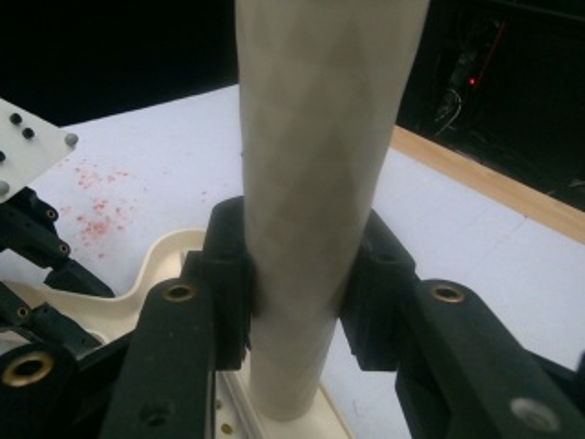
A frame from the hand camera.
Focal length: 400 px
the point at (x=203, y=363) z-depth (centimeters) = 5.4
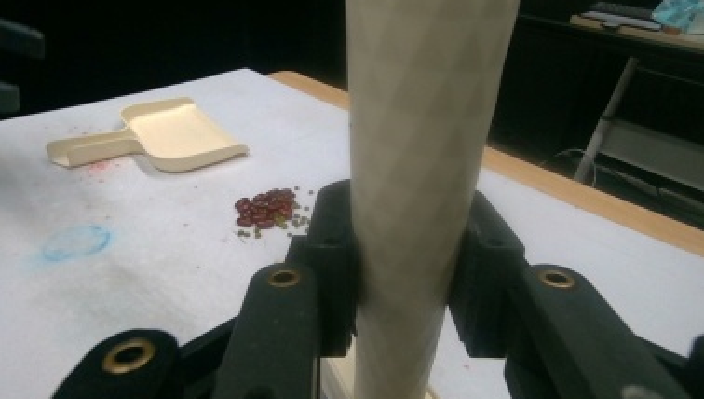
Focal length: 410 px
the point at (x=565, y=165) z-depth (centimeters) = 170.6
